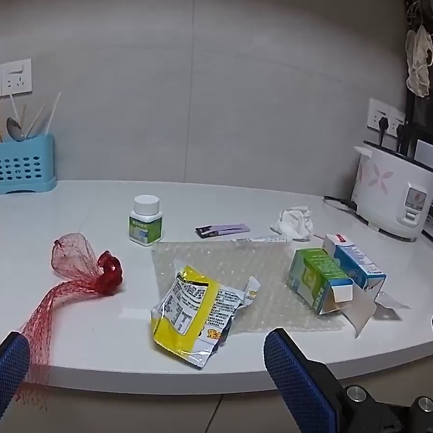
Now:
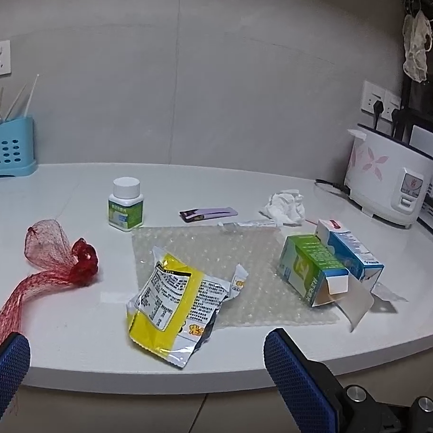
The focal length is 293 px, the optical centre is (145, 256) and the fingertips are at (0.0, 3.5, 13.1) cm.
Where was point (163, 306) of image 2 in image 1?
[183, 312]
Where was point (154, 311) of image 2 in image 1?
[175, 317]
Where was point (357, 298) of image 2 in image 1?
[361, 306]
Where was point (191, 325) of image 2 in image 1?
[209, 329]
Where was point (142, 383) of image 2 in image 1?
[162, 383]
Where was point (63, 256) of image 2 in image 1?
[88, 267]
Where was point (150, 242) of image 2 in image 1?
[169, 255]
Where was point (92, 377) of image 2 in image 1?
[116, 377]
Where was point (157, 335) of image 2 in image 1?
[178, 338]
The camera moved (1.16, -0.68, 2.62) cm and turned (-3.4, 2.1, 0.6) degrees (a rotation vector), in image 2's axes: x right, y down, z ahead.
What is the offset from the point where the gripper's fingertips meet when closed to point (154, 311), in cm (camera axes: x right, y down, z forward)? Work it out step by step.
Match in image 1: (175, 317)
Lens distortion: small
With the camera's turn undone = (175, 317) rotated by (3.4, -2.1, -0.6) degrees = (164, 299)
Shift in y = 299 - 311 = -12 px
Pixels from centre = 299 - 256 = 43 px
Depth = (focal length * move down - pixels from centre * move ahead) / shift = (293 * (-0.68) - 43 * 2.62) / (-12) = (-199.24 - 112.66) / (-12) = -311.9 / (-12) = 26.0 cm
Right of the camera = (x - centre x) * depth / focal length = (154 - 145) * 26.0 / 293 = 0.8 cm
Down from the camera = (y - centre y) * depth / focal length = (311 - 256) * 26.0 / 293 = 4.9 cm
From the fingertips = (right, down, depth) - fingertips = (0.8, 4.9, 26.0) - (0.0, 3.5, 13.1) = (0.8, 1.4, 12.9) cm
Between the fingers? no
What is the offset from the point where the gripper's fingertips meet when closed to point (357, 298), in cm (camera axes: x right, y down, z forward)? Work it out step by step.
Match in image 1: (361, 306)
Lens distortion: too large to triangulate
Estimated depth: about 25.7 cm
Right of the camera: about 23.3 cm
Down from the camera: about 4.6 cm
From the fingertips = (right, down, depth) - fingertips = (23.3, 4.6, 25.7) - (0.0, 3.5, 13.1) = (23.3, 1.1, 12.6) cm
Between the fingers? no
